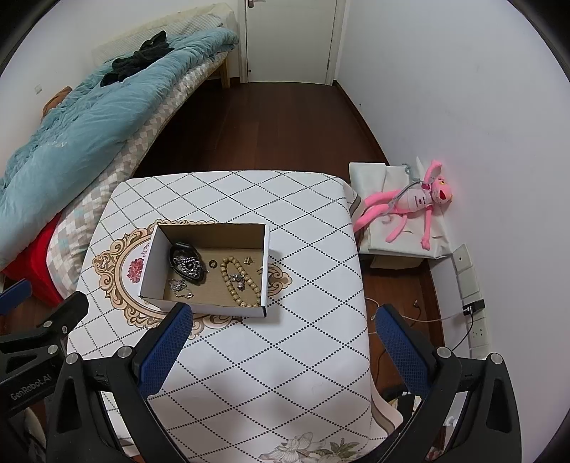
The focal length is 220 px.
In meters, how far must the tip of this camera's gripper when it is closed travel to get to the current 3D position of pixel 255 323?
0.205

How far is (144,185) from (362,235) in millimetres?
672

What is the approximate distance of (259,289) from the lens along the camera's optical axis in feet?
1.079

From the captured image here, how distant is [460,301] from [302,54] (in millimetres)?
2246

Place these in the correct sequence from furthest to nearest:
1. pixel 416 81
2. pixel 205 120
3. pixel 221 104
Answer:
pixel 221 104 → pixel 205 120 → pixel 416 81

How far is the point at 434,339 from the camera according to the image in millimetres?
663

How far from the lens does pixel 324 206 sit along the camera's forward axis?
423 mm

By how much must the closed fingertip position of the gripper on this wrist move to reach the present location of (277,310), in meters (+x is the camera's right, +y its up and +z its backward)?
(-0.010, -0.067, -0.193)

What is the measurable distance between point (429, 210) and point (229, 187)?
2.236ft

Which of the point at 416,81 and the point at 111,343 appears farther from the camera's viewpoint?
the point at 416,81

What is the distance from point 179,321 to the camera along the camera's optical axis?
0.090m

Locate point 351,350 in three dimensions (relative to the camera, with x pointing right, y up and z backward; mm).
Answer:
(102, -164, -291)

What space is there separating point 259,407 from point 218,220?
328 mm

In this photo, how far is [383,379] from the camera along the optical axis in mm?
632

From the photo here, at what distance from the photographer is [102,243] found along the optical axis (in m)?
0.360

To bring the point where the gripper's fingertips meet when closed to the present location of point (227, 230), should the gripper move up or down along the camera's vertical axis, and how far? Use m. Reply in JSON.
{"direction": "up", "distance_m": 0.053}

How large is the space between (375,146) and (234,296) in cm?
129.2

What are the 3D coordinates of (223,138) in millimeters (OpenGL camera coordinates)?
(-384, 661, -1249)

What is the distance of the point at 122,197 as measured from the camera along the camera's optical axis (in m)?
0.423

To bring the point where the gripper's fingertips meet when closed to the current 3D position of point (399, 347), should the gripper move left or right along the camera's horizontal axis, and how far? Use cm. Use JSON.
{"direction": "right", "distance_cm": 5.0}

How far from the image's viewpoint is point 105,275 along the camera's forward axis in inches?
12.83

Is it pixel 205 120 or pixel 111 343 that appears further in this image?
pixel 205 120

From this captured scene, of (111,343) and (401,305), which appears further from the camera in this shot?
(401,305)

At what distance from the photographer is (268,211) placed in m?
0.412

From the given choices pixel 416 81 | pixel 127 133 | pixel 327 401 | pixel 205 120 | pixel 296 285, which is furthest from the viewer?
pixel 205 120

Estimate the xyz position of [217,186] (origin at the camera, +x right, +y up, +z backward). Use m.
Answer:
(-0.140, 0.119, -0.442)

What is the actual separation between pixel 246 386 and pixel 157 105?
3.001 ft
